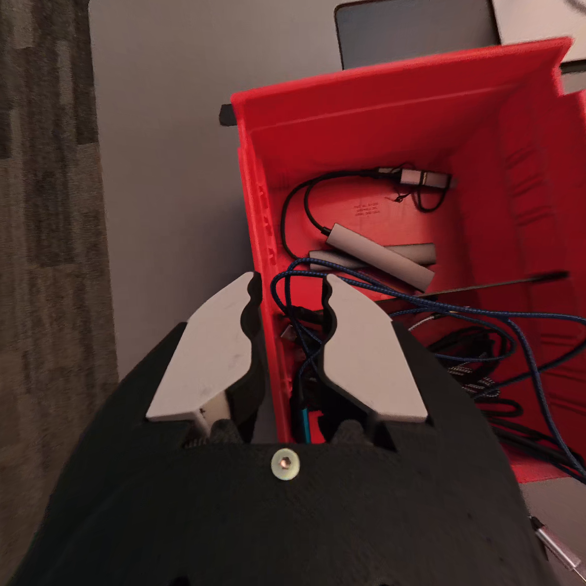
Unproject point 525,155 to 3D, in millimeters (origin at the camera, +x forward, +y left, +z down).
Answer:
(177, -167, -99)

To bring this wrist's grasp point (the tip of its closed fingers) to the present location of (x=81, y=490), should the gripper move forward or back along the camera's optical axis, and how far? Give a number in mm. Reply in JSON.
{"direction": "back", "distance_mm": 94}

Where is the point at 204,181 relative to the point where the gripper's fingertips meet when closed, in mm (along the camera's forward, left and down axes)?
(115, 93, -109)

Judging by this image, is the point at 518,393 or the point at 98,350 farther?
the point at 98,350

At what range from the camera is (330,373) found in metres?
0.073

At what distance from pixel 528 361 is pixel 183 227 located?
0.300m

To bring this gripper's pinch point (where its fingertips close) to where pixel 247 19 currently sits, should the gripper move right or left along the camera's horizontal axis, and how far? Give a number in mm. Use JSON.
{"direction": "left", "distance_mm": 50}

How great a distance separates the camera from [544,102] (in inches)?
6.33

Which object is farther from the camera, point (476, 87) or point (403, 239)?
point (403, 239)

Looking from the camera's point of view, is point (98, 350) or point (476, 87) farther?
point (98, 350)

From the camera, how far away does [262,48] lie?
0.268 m

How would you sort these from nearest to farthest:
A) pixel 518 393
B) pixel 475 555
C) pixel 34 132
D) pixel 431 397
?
pixel 475 555
pixel 431 397
pixel 518 393
pixel 34 132

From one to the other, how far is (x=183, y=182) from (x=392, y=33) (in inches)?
10.88

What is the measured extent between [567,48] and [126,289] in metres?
0.384

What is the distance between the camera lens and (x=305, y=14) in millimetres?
270

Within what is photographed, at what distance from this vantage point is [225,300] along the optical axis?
10.5 centimetres

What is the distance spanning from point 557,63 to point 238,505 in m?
0.278

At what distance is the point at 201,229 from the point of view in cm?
25.6

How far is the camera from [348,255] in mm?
241

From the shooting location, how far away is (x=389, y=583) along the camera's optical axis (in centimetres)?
3.7

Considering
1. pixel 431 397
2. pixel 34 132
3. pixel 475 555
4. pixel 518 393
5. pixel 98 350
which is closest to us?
pixel 475 555

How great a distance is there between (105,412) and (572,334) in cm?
26.4

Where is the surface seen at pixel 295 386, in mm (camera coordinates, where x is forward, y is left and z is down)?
(157, -2, 60)

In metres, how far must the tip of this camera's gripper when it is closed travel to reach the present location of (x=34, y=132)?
1.596

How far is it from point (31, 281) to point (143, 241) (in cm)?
119.0

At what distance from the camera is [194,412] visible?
6.3cm

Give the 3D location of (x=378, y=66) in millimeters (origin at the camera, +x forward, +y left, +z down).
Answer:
(151, -52, -139)
